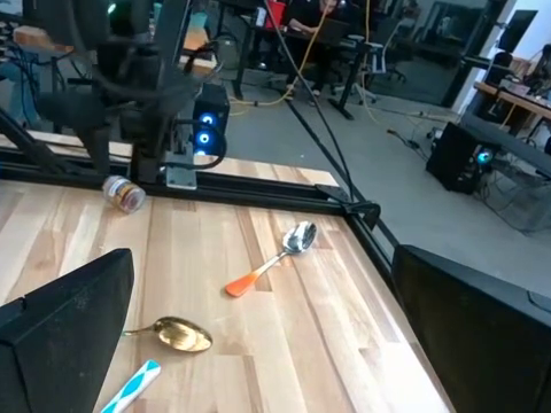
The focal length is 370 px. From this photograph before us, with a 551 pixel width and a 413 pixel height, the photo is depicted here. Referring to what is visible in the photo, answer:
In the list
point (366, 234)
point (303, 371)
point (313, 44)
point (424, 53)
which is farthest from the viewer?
point (424, 53)

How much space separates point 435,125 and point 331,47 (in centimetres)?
176.8

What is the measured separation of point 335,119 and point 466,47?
226.6 centimetres

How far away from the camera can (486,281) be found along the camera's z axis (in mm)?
85

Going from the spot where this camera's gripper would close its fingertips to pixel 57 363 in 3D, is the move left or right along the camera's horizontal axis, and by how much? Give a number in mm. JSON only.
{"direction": "left", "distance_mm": 40}

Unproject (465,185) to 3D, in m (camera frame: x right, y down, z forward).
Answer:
(1.689, -0.190, 3.526)

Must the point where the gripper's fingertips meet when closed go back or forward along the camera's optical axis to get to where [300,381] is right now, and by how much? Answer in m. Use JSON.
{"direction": "forward", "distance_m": 0.284}

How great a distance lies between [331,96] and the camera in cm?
516.0

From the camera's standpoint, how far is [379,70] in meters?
5.151

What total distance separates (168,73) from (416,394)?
0.437 meters

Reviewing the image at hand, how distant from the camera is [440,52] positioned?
5.308 m

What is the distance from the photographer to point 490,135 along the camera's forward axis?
3.512 metres

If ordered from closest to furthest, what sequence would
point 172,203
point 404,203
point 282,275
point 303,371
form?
point 303,371
point 282,275
point 172,203
point 404,203

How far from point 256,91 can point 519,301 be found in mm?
4881

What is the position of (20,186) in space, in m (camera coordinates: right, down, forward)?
(-0.389, -0.031, 0.531)

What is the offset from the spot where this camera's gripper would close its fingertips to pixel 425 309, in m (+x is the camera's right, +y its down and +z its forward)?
(0.038, 0.007, -0.013)

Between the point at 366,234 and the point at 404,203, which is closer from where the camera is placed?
the point at 366,234

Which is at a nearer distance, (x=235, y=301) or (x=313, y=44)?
(x=235, y=301)

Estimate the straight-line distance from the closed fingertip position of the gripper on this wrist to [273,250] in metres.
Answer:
0.466

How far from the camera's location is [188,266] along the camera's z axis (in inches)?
19.33

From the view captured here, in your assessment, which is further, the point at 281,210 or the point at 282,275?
the point at 281,210

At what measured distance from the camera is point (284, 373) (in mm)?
396

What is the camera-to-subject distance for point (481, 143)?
3342mm

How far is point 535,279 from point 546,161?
1.077m

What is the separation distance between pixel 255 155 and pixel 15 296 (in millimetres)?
2754

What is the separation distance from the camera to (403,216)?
9.294 ft

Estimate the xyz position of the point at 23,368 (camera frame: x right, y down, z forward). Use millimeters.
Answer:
(-41, 26, 56)
